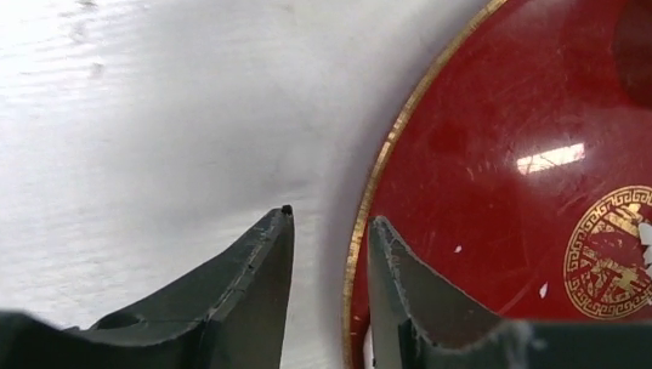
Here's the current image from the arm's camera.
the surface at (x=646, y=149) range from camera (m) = 0.24
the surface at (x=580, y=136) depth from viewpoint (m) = 0.23
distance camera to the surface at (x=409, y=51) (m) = 0.20
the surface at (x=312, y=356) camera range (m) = 0.23
